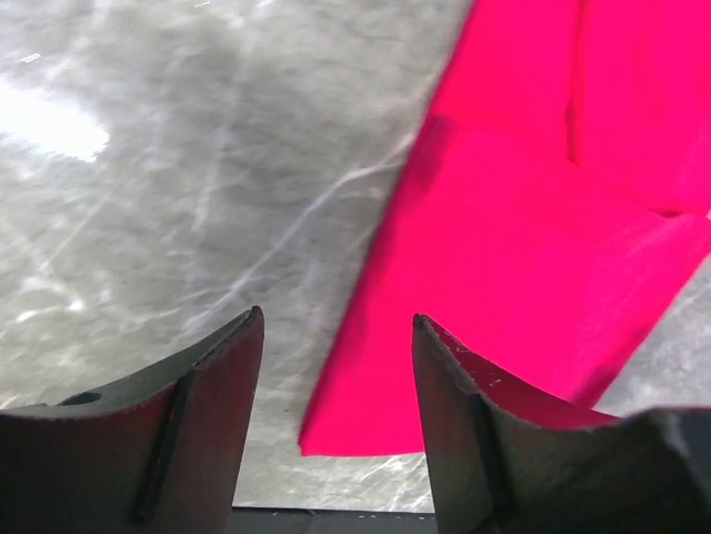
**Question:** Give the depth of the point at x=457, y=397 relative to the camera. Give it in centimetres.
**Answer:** Looks like 8.5 centimetres.

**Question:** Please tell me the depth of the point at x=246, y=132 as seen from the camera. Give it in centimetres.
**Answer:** The depth is 17.3 centimetres.

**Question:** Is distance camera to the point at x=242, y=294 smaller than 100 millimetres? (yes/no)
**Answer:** No.

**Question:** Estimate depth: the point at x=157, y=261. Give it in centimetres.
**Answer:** 18.5 centimetres.

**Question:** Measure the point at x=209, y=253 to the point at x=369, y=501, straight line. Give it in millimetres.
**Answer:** Close to 239 millimetres.

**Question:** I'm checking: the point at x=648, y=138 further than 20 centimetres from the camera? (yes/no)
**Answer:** Yes.

